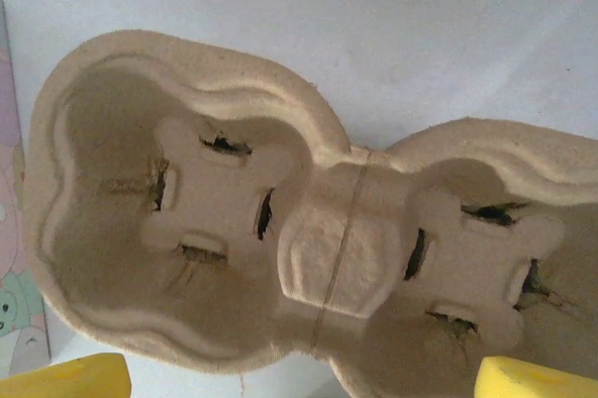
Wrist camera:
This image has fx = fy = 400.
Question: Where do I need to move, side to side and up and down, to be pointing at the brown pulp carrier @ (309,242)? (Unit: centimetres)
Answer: Right 0.2 centimetres, up 1.4 centimetres.

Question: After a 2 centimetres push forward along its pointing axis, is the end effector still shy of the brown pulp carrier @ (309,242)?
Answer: Yes.

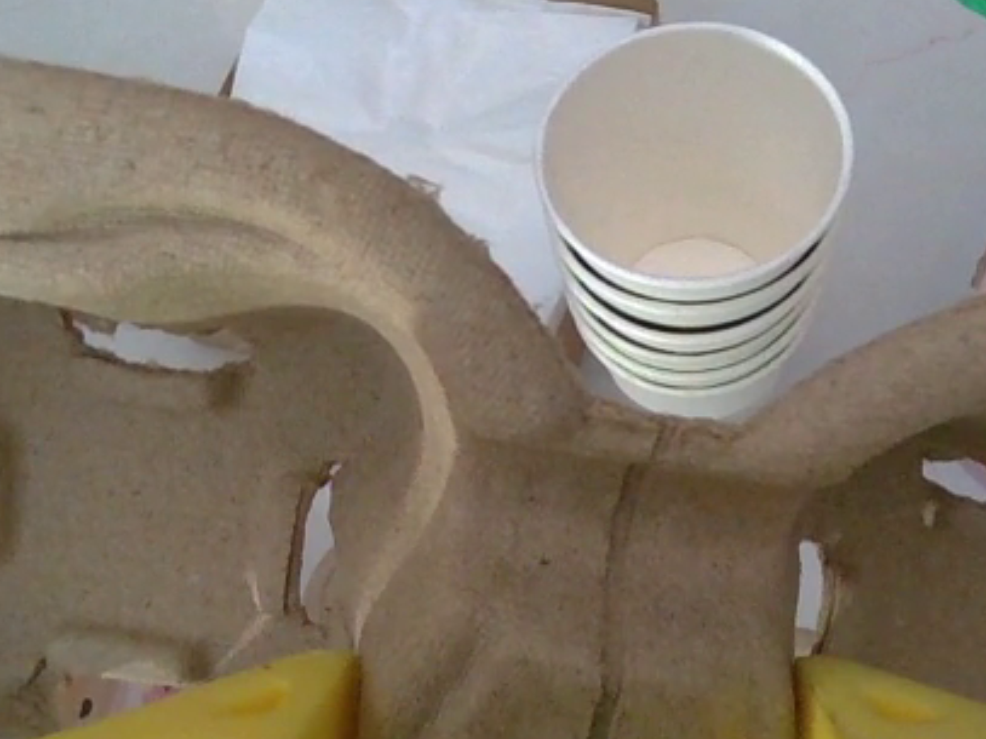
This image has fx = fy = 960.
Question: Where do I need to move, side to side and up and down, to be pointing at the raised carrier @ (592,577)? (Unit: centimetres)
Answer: Right 0.1 centimetres, up 1.9 centimetres.

